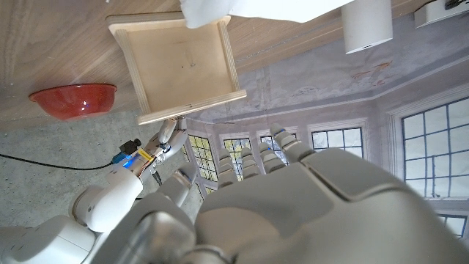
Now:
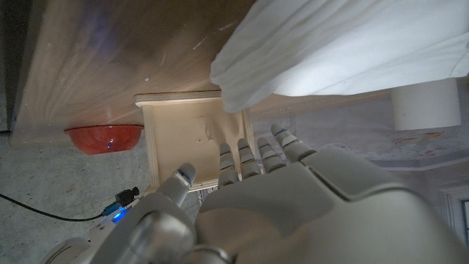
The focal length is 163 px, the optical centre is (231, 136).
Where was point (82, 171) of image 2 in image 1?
[60, 151]
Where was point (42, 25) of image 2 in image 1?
out of view
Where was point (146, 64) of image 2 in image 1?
out of view
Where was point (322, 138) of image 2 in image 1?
[293, 84]
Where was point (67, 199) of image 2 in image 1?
[51, 179]
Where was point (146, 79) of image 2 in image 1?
[107, 1]
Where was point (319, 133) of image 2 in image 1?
[291, 79]
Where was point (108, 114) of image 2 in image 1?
[75, 64]
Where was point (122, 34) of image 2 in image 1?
out of view
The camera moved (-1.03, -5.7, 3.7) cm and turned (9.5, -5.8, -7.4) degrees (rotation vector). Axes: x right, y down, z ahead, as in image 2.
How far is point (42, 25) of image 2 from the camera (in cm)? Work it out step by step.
Same point in image 1: out of view, so can't triangulate
Depth ≈ 7.5 cm
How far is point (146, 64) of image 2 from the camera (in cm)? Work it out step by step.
Same point in image 1: out of view, so can't triangulate
Depth ≈ 12.2 cm
